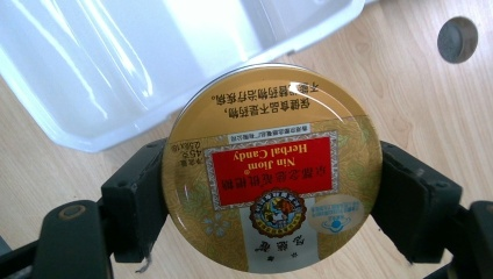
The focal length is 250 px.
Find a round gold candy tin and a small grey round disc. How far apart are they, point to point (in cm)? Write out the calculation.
Round gold candy tin: pixel (271, 169), depth ≈ 7.5 cm
Small grey round disc: pixel (457, 38), depth ≈ 27.6 cm
Difference in the image plane ≈ 25.5 cm
Depth difference = 27.6 - 7.5 = 20.1 cm
Distance = √(difference in the image plane² + depth difference²) = √(25.5² + 20.1²) = 32.5 cm
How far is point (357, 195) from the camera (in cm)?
8.0
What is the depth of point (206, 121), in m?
0.07
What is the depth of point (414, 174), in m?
0.07
